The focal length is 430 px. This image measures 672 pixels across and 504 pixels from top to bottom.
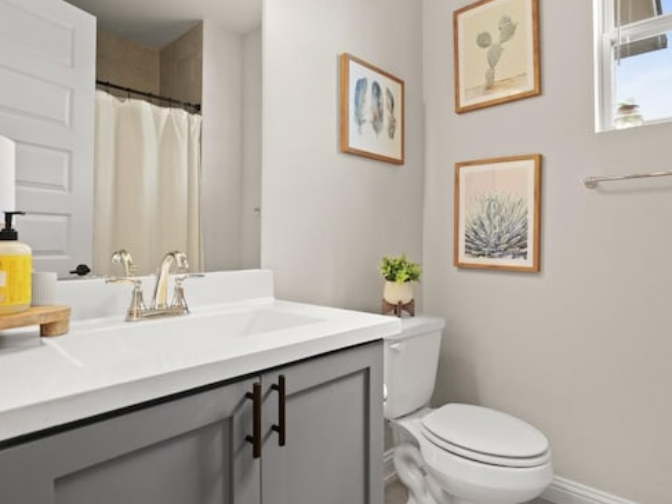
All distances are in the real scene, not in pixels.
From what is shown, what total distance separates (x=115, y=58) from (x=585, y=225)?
5.55ft

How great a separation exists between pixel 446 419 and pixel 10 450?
126 cm

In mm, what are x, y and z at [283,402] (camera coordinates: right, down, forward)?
(-93, 277, 824)

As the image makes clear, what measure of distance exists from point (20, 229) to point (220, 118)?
0.63 metres

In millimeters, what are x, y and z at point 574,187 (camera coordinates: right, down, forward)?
(971, -263, 1664)

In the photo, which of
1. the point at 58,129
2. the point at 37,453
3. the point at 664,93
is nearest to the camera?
the point at 37,453

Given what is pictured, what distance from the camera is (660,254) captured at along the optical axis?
4.79 ft

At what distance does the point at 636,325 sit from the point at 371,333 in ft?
3.75

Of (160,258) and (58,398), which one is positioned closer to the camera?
(58,398)

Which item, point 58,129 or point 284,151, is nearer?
point 58,129

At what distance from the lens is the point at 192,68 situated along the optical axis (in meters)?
1.35

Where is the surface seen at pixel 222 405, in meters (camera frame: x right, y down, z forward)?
(-0.19, 0.26, 0.77)

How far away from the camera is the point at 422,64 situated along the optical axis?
2.17 m

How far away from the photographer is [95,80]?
1.16m

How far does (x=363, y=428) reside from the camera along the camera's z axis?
1.05 metres

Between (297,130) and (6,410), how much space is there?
4.14 ft

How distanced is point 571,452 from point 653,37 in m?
1.69

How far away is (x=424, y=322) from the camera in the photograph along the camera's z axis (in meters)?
1.72

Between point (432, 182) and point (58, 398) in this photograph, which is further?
point (432, 182)

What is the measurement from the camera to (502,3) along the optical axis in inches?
72.9

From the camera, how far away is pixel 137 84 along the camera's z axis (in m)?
1.25

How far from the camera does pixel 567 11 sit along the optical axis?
65.7 inches

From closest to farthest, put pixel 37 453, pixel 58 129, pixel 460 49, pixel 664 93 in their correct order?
1. pixel 37 453
2. pixel 58 129
3. pixel 664 93
4. pixel 460 49
